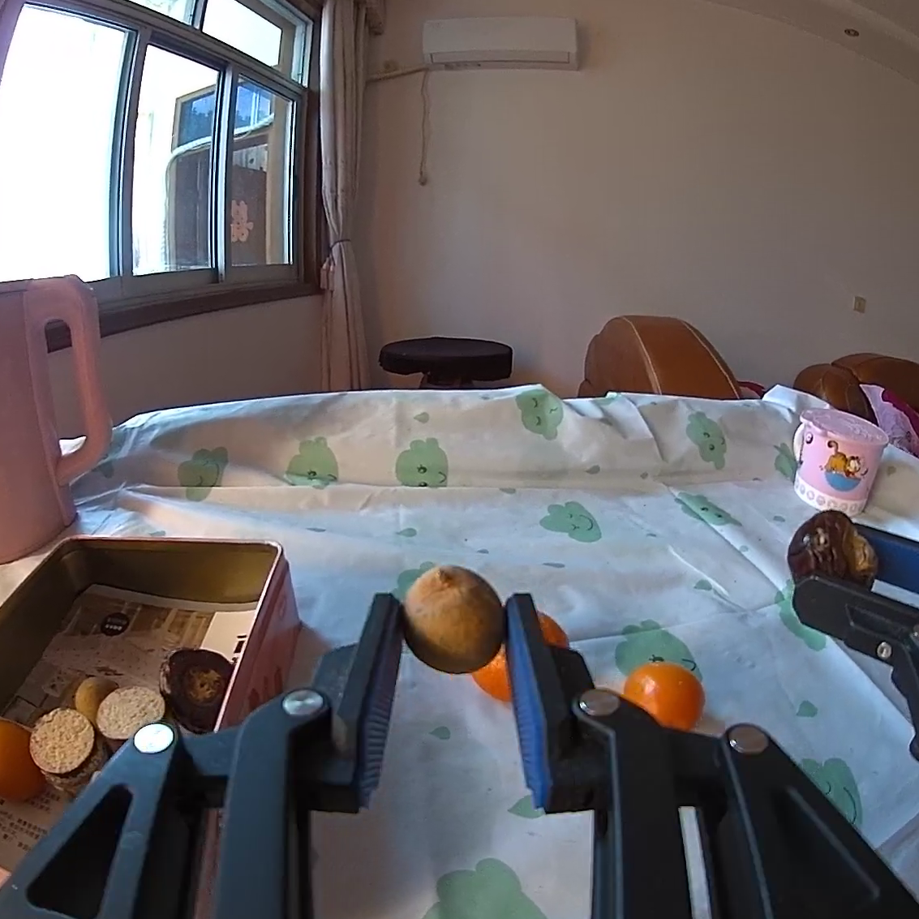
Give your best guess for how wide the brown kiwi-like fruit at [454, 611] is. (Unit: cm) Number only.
2.2
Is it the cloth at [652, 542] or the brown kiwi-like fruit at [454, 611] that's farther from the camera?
cloth
